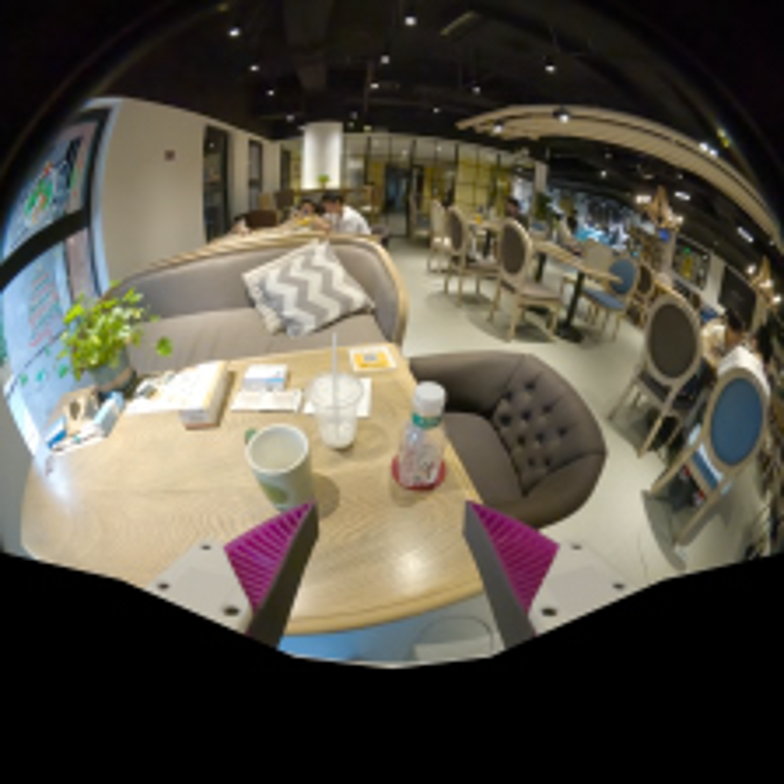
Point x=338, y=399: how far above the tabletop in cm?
10.2 cm
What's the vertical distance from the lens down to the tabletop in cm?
39.5 cm
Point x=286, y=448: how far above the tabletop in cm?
6.1 cm
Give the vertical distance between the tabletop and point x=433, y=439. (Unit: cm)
10.2 cm
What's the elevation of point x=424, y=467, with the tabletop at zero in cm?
5.2 cm
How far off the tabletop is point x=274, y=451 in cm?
6.0 cm
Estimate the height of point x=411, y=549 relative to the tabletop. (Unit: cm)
0.0 cm
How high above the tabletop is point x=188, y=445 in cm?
0.0 cm
